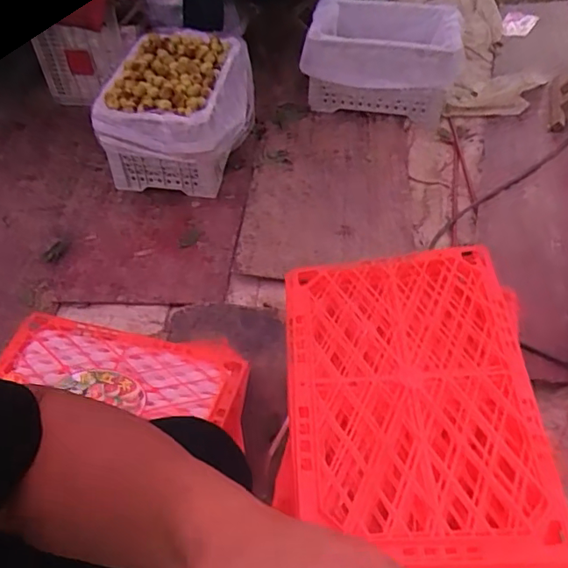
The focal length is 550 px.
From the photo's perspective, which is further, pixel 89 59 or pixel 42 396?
pixel 89 59

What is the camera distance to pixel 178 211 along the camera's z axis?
4.940 ft

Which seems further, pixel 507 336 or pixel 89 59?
pixel 89 59

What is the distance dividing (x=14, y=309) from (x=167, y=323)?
1.181ft

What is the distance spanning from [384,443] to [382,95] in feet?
4.198

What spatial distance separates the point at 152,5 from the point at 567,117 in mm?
1458

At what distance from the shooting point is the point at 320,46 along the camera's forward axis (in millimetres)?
1624

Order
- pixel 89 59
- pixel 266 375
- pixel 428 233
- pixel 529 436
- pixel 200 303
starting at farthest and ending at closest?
pixel 89 59 → pixel 428 233 → pixel 200 303 → pixel 266 375 → pixel 529 436

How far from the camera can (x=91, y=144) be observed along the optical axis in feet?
5.212

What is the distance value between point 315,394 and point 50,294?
2.707 feet

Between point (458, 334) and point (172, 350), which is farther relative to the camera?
point (172, 350)

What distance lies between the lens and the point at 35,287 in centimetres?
128.6

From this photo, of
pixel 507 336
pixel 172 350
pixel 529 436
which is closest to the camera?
pixel 529 436

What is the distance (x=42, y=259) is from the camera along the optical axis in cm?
135.2

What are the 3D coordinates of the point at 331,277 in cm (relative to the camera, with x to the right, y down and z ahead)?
(7.1, -1.0, 82.1)

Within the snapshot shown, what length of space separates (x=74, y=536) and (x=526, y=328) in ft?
3.270

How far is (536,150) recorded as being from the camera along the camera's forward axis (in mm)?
1450

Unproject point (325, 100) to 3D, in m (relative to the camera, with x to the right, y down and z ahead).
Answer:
(0.135, -0.597, 1.790)

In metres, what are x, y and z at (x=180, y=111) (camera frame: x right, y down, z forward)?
(-0.266, -0.440, 1.407)

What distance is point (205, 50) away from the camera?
5.186ft

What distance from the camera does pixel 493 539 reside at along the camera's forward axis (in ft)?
1.845

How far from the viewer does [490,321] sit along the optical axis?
0.728 m

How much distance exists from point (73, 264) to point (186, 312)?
0.337 meters
